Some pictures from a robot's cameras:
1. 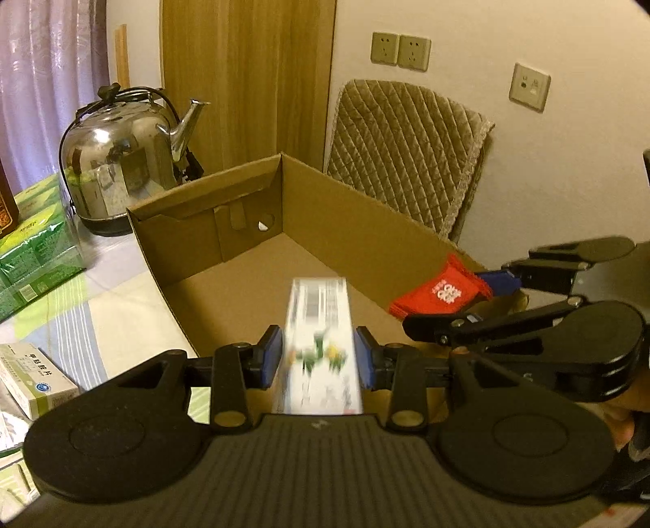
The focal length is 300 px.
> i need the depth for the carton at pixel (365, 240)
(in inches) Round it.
13 inches
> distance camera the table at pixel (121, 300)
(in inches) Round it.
13 inches
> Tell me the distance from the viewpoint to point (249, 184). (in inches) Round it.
14 inches
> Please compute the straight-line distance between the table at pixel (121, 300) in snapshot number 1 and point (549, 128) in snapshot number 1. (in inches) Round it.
33 inches
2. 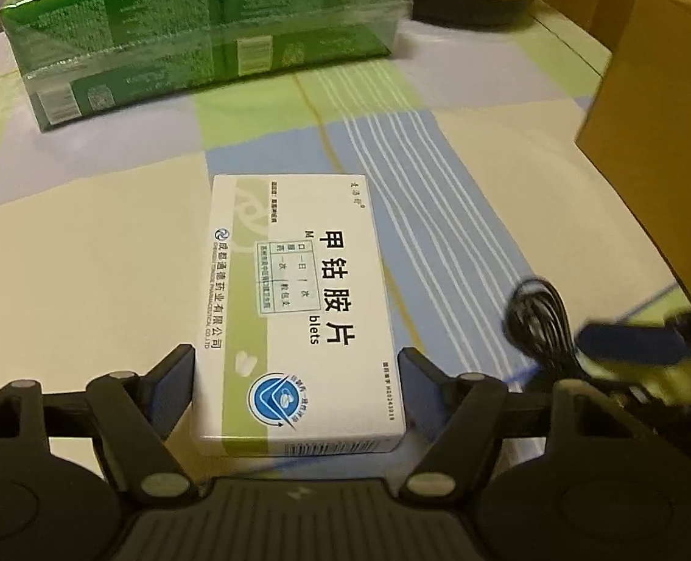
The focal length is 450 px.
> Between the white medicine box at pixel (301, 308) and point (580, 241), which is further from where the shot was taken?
point (580, 241)
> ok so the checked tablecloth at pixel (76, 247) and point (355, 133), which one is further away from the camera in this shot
point (355, 133)
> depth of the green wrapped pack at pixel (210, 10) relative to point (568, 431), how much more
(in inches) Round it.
6 inches
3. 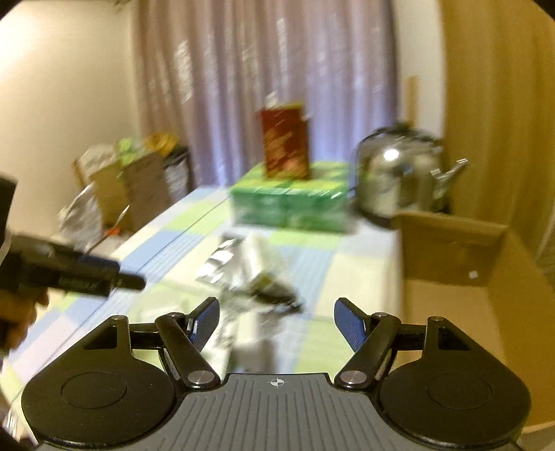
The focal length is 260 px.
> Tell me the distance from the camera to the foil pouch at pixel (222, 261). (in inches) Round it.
16 inches
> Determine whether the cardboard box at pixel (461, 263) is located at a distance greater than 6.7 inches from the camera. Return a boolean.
true
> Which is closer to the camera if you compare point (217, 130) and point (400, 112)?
point (400, 112)
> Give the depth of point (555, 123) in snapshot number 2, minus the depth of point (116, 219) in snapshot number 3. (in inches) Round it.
-34 inches
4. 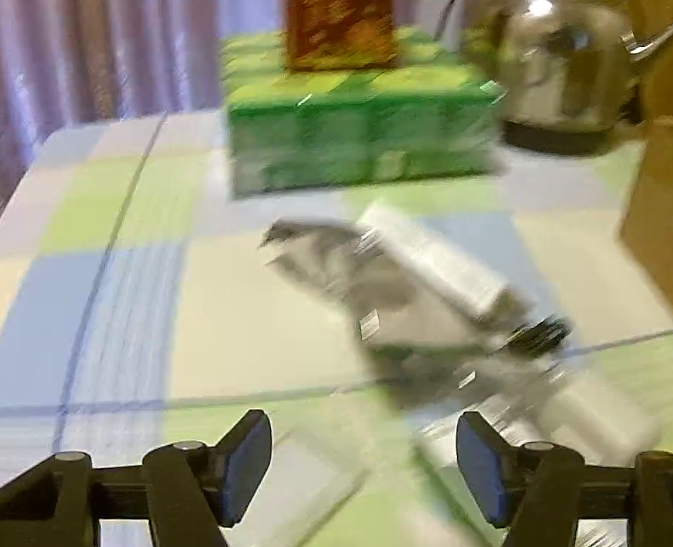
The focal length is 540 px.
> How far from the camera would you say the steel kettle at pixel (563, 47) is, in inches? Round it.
21 inches
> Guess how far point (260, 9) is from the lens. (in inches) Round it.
53 inches
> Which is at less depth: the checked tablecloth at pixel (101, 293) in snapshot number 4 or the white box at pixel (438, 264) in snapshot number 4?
the white box
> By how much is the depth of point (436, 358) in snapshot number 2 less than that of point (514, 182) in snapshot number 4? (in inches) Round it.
14 inches
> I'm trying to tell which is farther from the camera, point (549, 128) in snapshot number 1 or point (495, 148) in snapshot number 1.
point (495, 148) in snapshot number 1
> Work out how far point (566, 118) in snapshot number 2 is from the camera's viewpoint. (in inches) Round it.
12 inches
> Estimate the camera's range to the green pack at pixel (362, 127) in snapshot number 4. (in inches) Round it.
19 inches
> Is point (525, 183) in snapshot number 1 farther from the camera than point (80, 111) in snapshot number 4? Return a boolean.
false
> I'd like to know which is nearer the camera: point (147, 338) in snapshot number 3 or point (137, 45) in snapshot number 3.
point (147, 338) in snapshot number 3
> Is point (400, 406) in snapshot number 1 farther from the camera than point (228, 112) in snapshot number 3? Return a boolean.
false
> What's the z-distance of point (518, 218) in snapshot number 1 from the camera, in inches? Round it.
24 inches
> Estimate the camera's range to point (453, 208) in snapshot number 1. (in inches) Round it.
26 inches
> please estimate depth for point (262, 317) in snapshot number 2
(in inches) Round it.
6 inches
